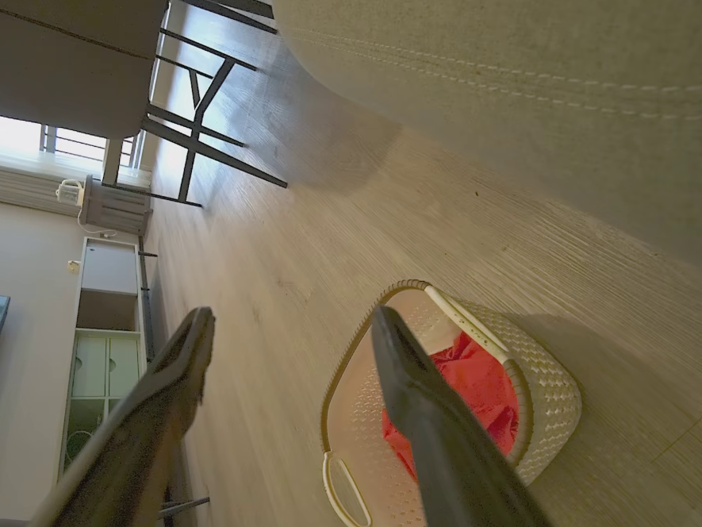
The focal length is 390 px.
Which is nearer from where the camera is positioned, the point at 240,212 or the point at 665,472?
the point at 665,472

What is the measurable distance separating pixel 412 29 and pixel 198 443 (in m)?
1.65

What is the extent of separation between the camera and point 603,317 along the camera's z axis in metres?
0.44

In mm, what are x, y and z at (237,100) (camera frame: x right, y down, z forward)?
(-480, -697, 1597)

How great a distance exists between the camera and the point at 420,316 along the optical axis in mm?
493

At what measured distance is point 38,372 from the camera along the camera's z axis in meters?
1.81

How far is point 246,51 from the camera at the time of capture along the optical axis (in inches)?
61.37

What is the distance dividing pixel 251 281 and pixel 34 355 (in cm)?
156.9

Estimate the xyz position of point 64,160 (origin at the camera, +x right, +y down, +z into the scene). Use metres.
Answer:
(-2.193, -0.793, 2.683)

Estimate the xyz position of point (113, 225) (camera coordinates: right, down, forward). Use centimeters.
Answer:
(-181.2, -29.5, 275.9)

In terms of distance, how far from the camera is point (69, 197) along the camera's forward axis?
267.7cm

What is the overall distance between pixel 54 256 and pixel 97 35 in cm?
241.7

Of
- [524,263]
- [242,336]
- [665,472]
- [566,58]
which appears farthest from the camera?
[242,336]

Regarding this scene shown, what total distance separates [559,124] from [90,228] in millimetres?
3284

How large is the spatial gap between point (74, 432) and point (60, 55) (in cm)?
163.1

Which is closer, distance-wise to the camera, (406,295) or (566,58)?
(566,58)

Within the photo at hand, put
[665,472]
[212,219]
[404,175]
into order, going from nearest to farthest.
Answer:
[665,472] → [404,175] → [212,219]

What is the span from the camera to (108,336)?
1.82 m

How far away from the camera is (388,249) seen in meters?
0.73

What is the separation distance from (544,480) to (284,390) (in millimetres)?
641

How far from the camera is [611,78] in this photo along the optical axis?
15.9 cm

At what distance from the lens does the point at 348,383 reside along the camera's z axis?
1.759ft

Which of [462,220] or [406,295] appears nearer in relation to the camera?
[406,295]
